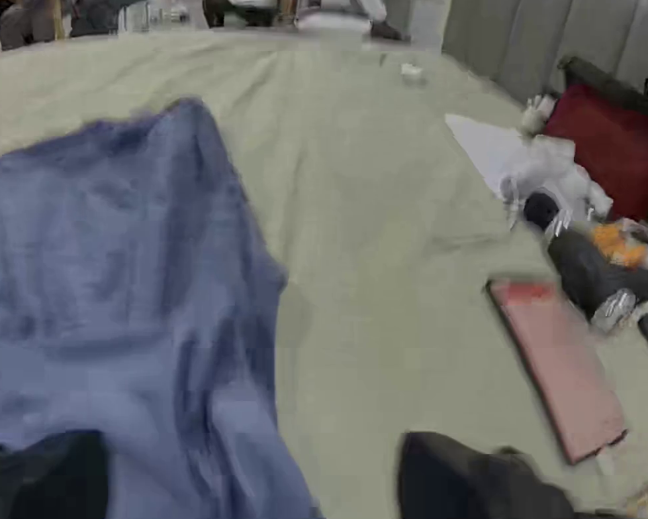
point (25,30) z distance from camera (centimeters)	157
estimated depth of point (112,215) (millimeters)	267
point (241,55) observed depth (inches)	27
